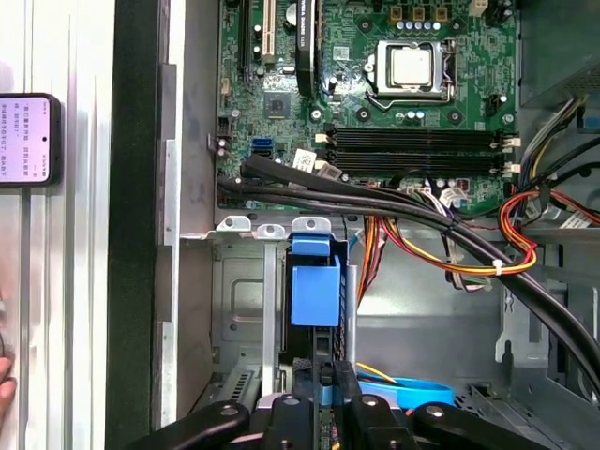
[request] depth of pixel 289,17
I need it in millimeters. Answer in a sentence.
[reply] It's roughly 297 mm from the lens.
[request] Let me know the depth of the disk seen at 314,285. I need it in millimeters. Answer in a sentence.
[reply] It's roughly 163 mm from the lens.
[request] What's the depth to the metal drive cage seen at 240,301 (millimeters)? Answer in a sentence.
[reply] Its depth is about 316 mm.
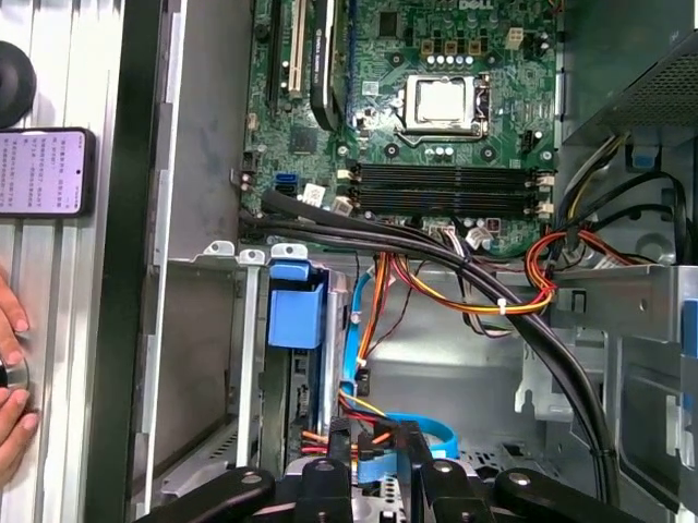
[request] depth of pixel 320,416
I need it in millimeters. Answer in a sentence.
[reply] It's roughly 208 mm from the lens.
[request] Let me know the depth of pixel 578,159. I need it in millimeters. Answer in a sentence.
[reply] It's roughly 337 mm from the lens.
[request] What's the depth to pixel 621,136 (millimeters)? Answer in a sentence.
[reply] Its depth is about 312 mm.
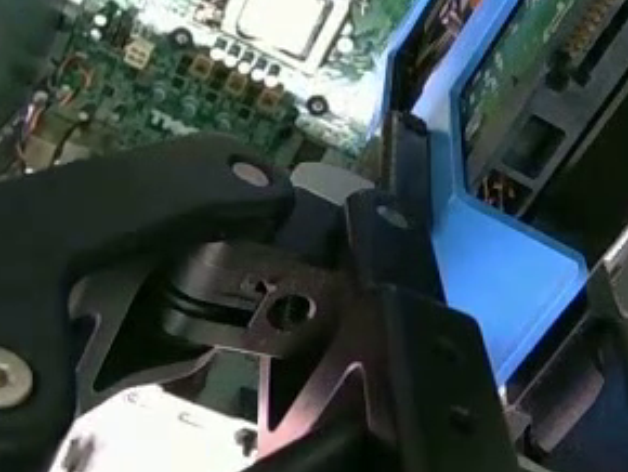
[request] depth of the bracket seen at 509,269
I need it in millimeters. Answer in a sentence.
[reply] It's roughly 127 mm from the lens.
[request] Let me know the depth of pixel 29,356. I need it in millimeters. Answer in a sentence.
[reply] It's roughly 74 mm from the lens.
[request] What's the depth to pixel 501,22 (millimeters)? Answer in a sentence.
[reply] Its depth is about 154 mm.
